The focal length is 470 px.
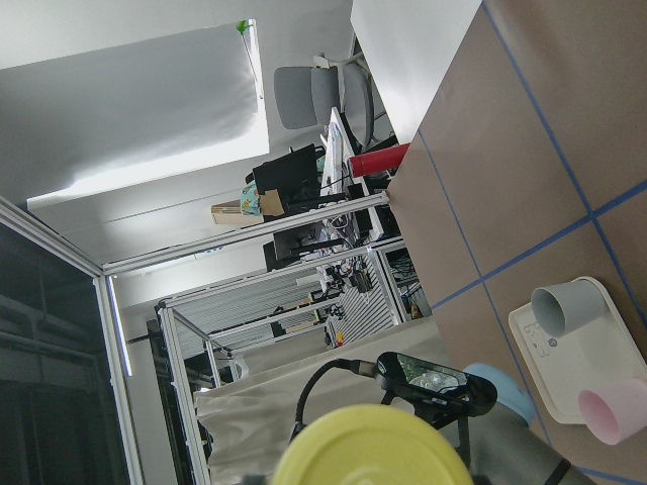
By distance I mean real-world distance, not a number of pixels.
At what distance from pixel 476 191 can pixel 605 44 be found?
1.393 feet

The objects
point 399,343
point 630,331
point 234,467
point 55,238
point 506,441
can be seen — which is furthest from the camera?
point 399,343

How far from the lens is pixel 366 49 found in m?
1.643

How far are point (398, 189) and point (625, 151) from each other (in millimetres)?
848

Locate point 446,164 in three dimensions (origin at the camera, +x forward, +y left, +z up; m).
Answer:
(1.069, -0.278, 0.176)

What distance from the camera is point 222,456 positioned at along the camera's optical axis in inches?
70.06

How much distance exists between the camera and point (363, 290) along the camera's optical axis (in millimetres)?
2287

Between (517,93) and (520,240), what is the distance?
266 mm

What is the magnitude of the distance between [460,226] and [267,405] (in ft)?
3.819

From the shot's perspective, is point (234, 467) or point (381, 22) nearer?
point (381, 22)

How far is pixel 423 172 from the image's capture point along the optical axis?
1207 millimetres

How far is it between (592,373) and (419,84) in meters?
0.878

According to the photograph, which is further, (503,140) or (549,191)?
(503,140)

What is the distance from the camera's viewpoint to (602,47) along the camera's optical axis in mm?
576

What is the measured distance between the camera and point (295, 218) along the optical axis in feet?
4.814

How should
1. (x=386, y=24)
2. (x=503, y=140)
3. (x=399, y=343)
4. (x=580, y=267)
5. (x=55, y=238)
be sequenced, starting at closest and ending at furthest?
1. (x=580, y=267)
2. (x=503, y=140)
3. (x=55, y=238)
4. (x=386, y=24)
5. (x=399, y=343)

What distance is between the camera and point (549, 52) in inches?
26.14

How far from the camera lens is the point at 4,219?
3.069ft

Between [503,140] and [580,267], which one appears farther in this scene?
[503,140]

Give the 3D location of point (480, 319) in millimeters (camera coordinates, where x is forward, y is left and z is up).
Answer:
(1112, -371, -188)

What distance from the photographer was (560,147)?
694 mm

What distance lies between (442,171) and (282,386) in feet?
3.876

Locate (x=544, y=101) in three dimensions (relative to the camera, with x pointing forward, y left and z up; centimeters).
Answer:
(70.1, -33.0, 20.9)
